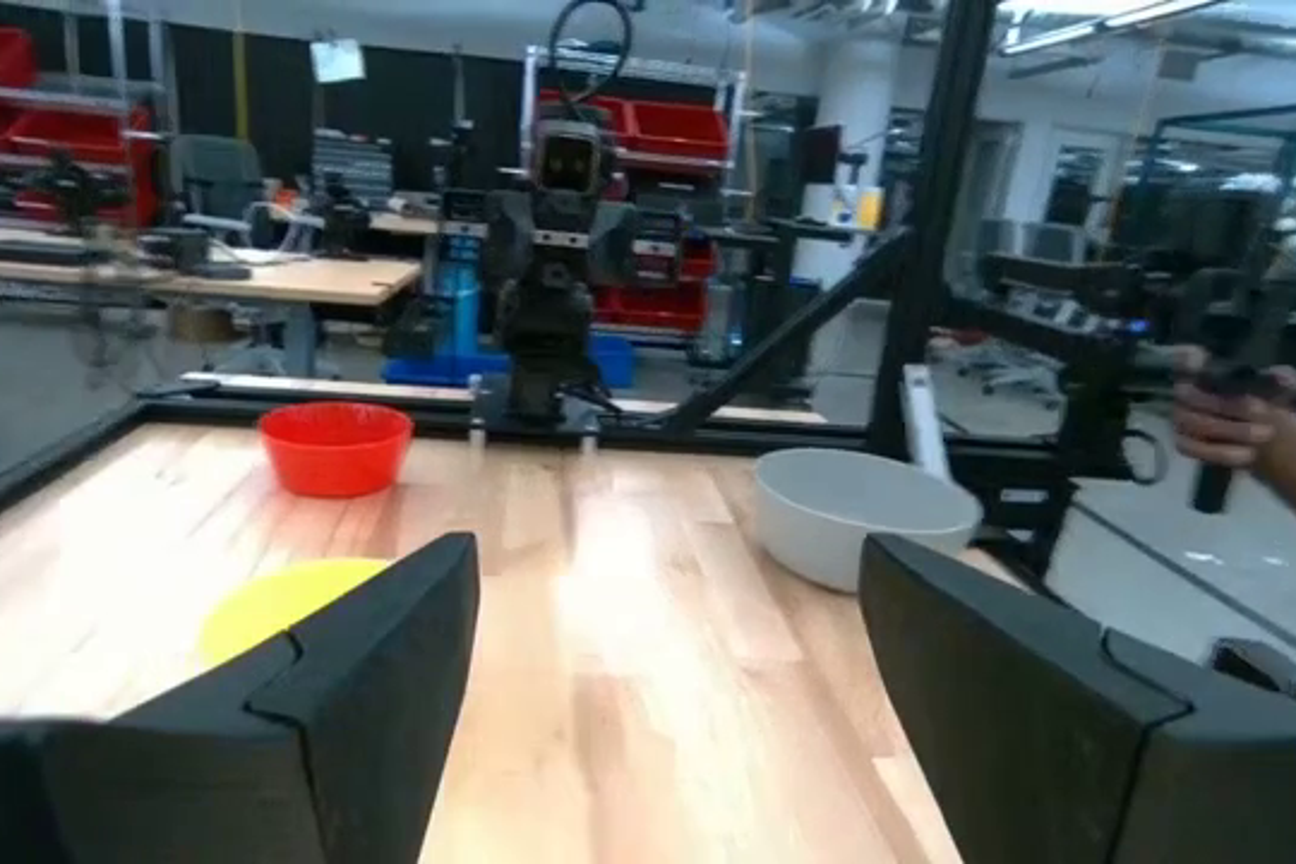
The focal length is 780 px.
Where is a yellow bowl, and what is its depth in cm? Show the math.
Position in the image: (274, 601)
Opposite edges: (197, 645), (347, 560)
Size in the image = √((347 - 197)² + (645 - 560)²) = 172 px
Real size ≈ 8.5 cm
Distance = focal length × real size / size in the image = 780 × 8.5 / 172 = 38.5 cm
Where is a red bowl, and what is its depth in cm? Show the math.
Position in the image: (344, 464)
Opposite edges: (265, 448), (406, 448)
Size in the image = 406 - 265 = 141 px
Real size ≈ 10.2 cm
Distance = focal length × real size / size in the image = 780 × 10.2 / 141 = 56.4 cm
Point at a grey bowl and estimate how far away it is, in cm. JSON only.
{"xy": [841, 495], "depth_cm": 63.6}
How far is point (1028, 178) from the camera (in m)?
4.442
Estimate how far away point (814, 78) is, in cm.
421.3
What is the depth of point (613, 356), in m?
3.847
